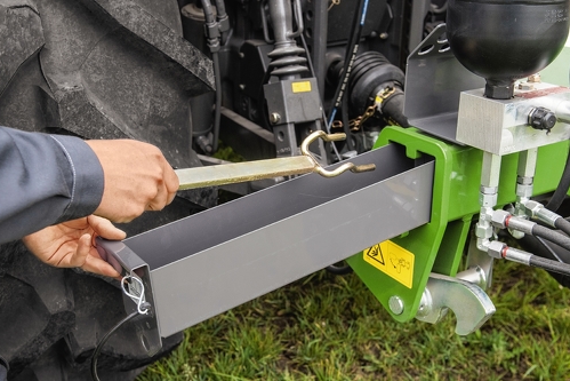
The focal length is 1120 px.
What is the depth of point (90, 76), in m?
1.398
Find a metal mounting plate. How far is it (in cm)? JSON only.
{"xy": [436, 86], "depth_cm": 137.7}
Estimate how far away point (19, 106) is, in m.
1.357
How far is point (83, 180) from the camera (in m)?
1.133
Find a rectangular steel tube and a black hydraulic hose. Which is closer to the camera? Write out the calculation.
Rectangular steel tube: pixel (280, 236), depth ≈ 121.8 cm
Black hydraulic hose: pixel (211, 42), depth ≈ 161.0 cm
Compare the depths: 121.8 < 161.0
Closer to the camera: rectangular steel tube
